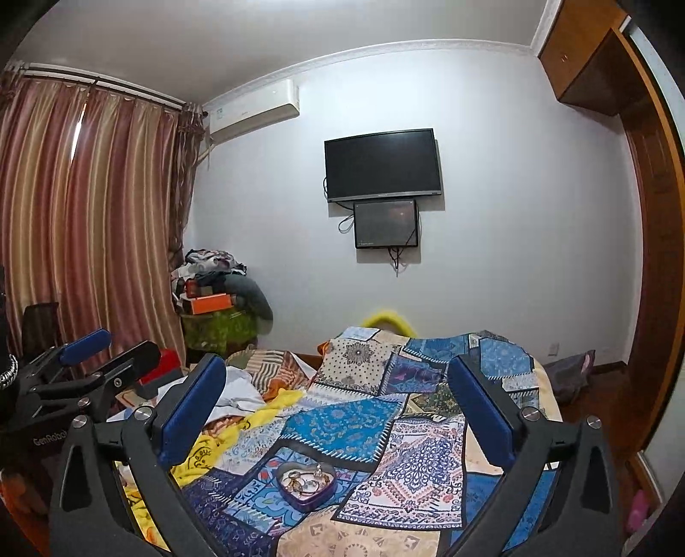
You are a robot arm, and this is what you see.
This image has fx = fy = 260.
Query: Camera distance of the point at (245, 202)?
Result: The camera is separated from the point at (245, 202) by 1992 millimeters.
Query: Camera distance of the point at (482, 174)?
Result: The camera is separated from the point at (482, 174) by 1380 millimeters.
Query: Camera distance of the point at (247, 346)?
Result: The camera is separated from the point at (247, 346) by 1905 millimeters.
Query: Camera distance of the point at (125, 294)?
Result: The camera is separated from the point at (125, 294) by 1461 millimeters.
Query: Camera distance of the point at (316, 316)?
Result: The camera is separated from the point at (316, 316) by 1912 millimeters.
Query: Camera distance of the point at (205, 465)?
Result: The camera is separated from the point at (205, 465) by 467 millimeters.
